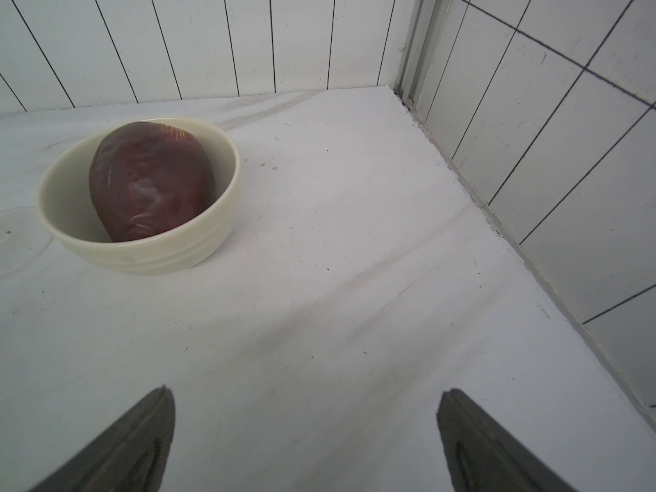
Say the depth of the point at 312,74. Round it. Write numbers in words.
Answer:
Thirty-eight centimetres
Say the depth of the point at 180,146. Round it. Write numbers in words.
Answer:
Sixteen centimetres
Say the depth of the point at 353,463. Round it. Write numbers in words.
Answer:
Fourteen centimetres
Say the depth of the point at 194,138. Round it. Write numbers in words.
Answer:
Seventeen centimetres
Say the depth of the point at 380,225. Round it. Write numbers in words.
Answer:
Twenty-three centimetres
Say the depth of the point at 569,306. Round it. Write numbers in words.
Answer:
Twenty-six centimetres
I need to know if the point at 287,215 is closer than 60 centimetres to the camera. Yes or no?
Answer:
Yes
So how far is the point at 380,225 from the point at 287,215? Round it. Write numbers in words.
Answer:
Eight centimetres
